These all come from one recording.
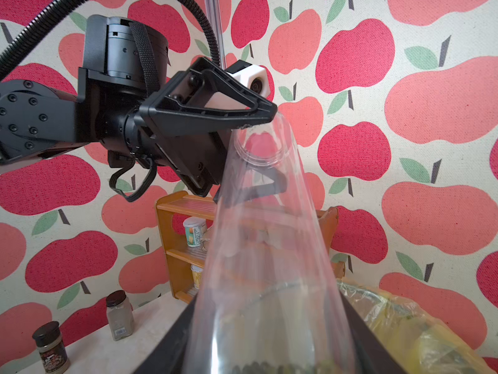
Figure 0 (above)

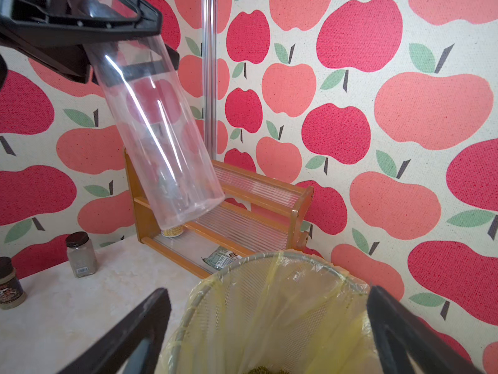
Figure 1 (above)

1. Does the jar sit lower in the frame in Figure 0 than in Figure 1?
yes
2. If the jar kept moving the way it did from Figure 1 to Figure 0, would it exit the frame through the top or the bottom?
the bottom
